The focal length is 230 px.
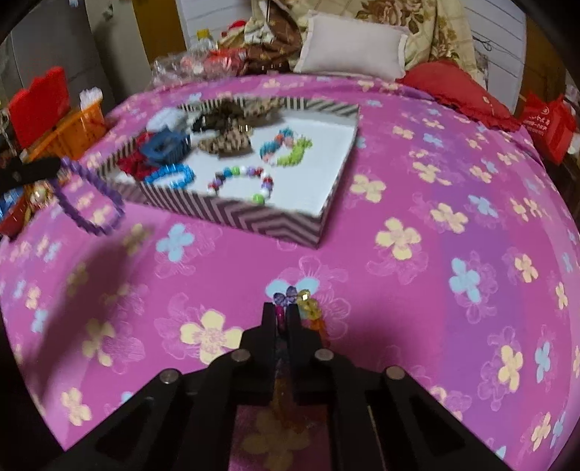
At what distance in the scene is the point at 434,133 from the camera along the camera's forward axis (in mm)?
305

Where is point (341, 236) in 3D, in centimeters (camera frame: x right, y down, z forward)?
(4.1, 0.1, 17.9)

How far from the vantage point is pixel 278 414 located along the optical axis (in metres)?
0.101

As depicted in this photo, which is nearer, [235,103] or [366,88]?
[235,103]

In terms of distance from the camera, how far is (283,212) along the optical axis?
0.489ft

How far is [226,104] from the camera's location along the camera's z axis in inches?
11.25

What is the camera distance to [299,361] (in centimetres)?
7.4

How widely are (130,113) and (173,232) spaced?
25.58 inches

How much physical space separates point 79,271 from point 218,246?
178 mm

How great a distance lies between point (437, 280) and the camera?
0.148 meters

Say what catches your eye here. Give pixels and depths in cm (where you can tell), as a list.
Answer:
- tray (230, 216): 17.5 cm
- multicoloured crystal bracelet (307, 304)

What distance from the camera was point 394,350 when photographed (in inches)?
4.75

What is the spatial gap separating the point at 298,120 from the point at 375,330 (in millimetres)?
299

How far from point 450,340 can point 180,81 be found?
1.037 metres

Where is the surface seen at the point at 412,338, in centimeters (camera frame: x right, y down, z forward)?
(8.2, 6.5, 12.4)

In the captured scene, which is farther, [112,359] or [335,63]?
[335,63]

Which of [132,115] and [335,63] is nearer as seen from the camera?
[132,115]

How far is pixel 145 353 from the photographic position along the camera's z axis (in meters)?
0.123
